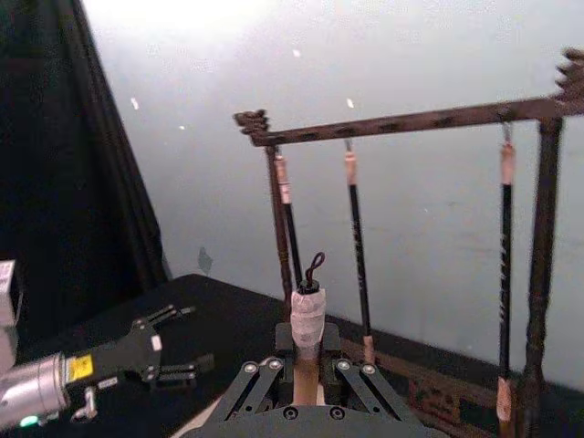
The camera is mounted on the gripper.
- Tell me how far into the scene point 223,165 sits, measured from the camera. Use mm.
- Close to 736 millimetres.
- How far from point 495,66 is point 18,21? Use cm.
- Somewhere around 98.1 centimetres.
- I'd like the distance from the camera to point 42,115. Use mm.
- I'd say 847 millimetres.
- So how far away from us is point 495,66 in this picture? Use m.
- Roughly 0.373 metres from the viewpoint.
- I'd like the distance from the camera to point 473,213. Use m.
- Estimated at 0.437 metres.
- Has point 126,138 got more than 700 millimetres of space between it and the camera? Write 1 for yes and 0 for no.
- 1
